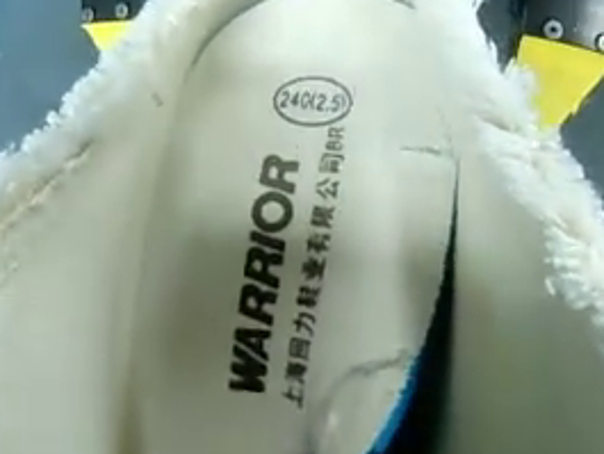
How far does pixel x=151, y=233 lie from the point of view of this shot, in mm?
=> I'd estimate 96 millimetres.
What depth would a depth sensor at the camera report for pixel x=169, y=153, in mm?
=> Around 98 millimetres.
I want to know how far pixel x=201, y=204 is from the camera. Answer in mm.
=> Its depth is about 100 millimetres.
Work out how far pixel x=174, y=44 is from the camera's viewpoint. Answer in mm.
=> Estimated at 86 millimetres.
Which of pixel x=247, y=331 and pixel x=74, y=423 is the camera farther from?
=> It's pixel x=247, y=331.
